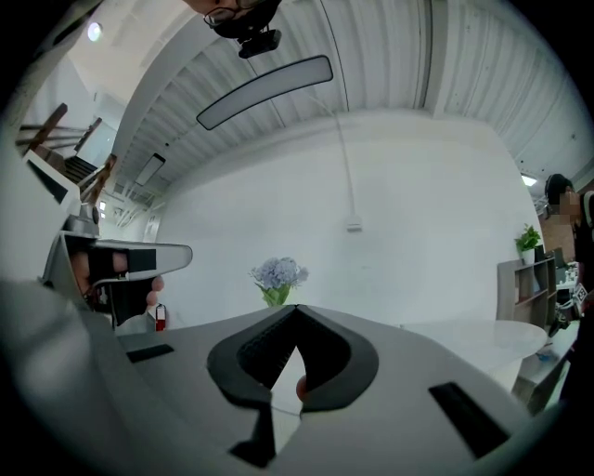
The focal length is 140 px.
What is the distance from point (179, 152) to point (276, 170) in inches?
69.80

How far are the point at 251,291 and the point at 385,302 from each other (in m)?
0.855

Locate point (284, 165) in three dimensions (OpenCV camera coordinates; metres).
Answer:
(-0.119, -0.618, 1.182)

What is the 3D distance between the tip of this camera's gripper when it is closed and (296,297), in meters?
0.791

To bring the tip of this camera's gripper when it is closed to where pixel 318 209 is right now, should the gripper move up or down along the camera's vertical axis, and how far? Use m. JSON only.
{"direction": "up", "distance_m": 0.220}

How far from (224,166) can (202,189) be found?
15.95 inches

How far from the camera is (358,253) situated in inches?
30.57

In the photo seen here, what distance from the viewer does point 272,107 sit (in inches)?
45.61

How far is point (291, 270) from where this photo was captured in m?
0.314

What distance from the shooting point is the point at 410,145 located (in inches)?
32.93

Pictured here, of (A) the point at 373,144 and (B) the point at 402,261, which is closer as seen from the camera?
(B) the point at 402,261

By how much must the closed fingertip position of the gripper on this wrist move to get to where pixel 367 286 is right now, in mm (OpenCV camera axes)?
(393, 241, 603)

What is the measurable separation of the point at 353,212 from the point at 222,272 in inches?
43.62

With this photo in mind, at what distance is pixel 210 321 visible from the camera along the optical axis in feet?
3.217

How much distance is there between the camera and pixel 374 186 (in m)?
0.855

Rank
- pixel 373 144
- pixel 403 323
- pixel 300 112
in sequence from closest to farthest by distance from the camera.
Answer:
pixel 403 323
pixel 373 144
pixel 300 112

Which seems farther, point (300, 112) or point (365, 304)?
point (300, 112)

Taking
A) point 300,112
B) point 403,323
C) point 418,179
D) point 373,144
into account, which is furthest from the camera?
point 300,112

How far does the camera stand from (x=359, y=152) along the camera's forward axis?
970mm

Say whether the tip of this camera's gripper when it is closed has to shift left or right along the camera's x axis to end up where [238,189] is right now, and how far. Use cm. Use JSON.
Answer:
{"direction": "left", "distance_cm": 57.4}

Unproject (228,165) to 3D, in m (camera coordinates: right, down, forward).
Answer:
(-0.839, -0.828, 1.513)

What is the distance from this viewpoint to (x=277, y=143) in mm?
1318

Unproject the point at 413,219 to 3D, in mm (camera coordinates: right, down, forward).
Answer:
(705, -86, 713)

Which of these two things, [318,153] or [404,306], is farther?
[318,153]

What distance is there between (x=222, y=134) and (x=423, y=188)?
215.1 cm

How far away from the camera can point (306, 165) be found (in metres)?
1.095

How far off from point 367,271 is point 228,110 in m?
1.568
